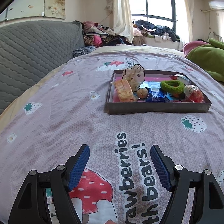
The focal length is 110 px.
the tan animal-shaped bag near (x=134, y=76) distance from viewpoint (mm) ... 302
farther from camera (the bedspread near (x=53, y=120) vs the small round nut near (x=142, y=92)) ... small round nut
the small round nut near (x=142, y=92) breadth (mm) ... 32
